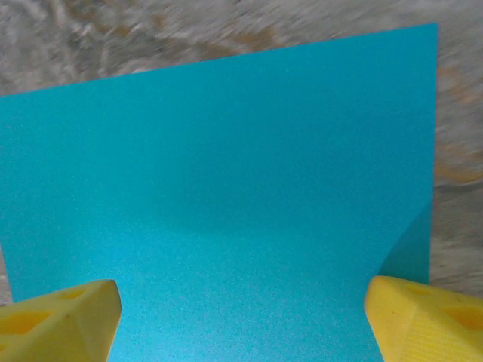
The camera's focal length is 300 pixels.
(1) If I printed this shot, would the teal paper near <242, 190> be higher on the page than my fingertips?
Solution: yes
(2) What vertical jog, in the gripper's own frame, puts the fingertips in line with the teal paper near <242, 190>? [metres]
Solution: up 0.026
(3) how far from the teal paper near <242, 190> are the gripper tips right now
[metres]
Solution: 0.033
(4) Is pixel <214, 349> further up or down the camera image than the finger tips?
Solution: down
